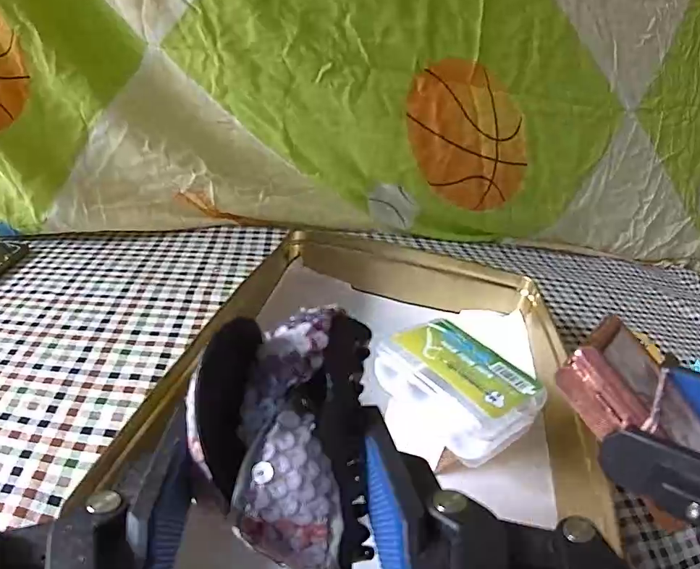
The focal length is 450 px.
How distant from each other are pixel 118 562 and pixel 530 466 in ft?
0.695

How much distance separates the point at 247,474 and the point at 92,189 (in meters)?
0.398

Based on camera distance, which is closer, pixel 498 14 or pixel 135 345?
pixel 135 345

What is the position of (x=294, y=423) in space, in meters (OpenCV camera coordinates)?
(-0.012, 0.031, 0.096)

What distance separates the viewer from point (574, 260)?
1.742 feet

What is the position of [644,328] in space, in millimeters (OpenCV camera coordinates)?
(321, 41, 399)

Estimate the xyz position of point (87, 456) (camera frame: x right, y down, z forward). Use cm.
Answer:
(-12.6, 8.5, 17.7)

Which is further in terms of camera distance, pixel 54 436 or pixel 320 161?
pixel 320 161

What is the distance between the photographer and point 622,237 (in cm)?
54.0

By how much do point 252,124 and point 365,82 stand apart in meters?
0.115

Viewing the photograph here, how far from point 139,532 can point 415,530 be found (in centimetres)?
5.0

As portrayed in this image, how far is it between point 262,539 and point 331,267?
0.274 metres

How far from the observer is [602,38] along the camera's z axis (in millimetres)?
404

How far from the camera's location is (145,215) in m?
0.415

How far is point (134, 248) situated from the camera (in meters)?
0.396

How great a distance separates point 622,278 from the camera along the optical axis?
1.659 feet

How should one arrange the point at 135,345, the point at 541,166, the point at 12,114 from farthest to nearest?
the point at 541,166 > the point at 12,114 > the point at 135,345

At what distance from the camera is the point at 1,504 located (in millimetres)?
136

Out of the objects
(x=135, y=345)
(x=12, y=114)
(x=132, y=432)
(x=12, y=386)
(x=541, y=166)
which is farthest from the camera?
(x=541, y=166)

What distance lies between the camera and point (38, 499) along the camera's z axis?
14.7 centimetres

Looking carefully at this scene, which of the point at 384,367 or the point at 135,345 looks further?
the point at 135,345

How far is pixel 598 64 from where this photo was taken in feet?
1.373

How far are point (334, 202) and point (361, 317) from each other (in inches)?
7.18
